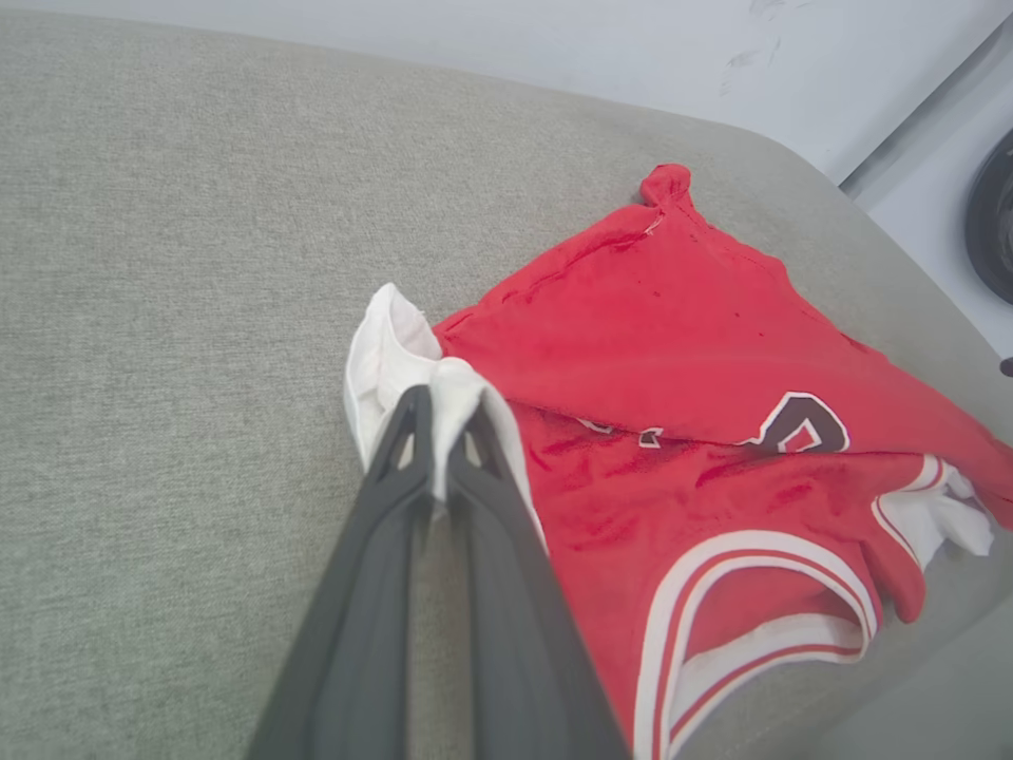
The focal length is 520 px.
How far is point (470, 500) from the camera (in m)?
0.08
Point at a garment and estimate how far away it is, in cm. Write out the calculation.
Position in the image: (759, 471)
Endpoints: (570, 239), (863, 650)
Size in the image = √((863 − 570)² + (650 − 239)²) = 505 px
Physical size ≈ 24.4 cm
Depth = focal length × physical size ÷ size in the image = 520 × 24.4 ÷ 505 = 25.1 cm
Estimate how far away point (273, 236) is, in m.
0.24
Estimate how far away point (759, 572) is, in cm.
22.0
